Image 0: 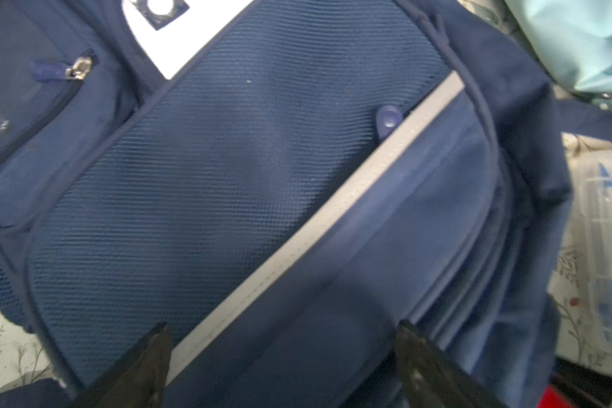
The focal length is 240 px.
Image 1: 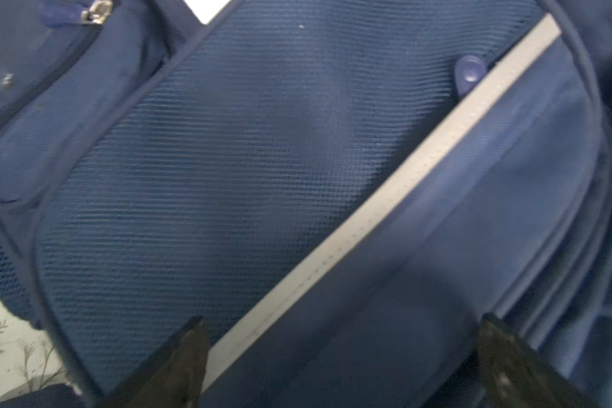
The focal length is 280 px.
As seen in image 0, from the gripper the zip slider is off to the left.
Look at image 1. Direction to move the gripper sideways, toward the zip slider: left.
